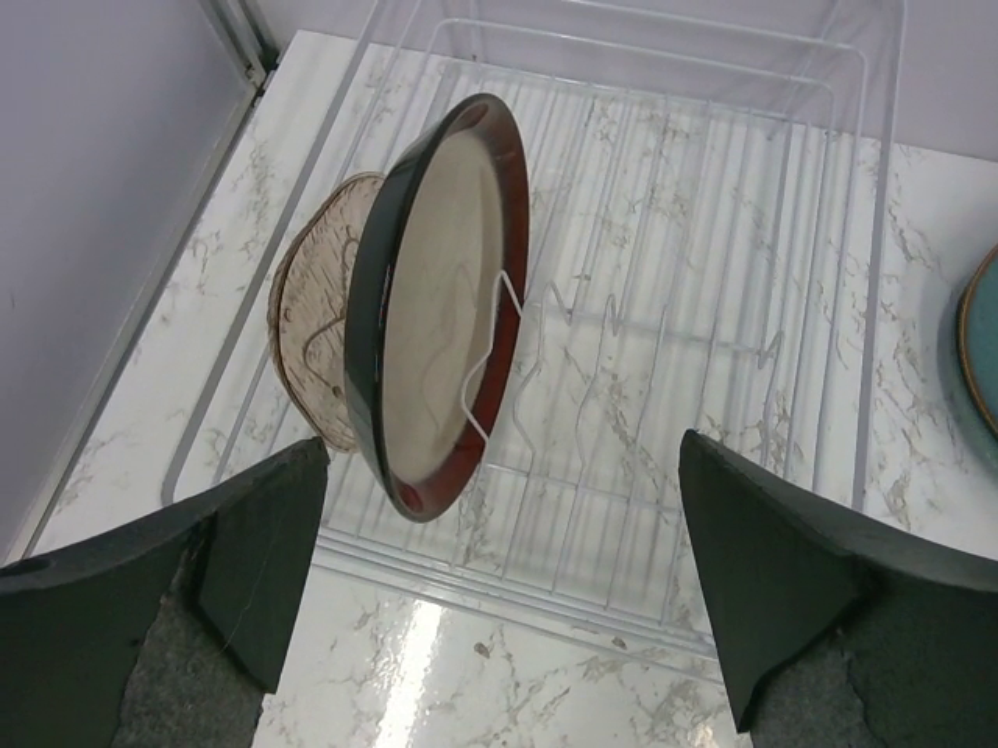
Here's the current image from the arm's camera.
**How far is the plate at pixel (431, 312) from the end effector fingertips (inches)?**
6

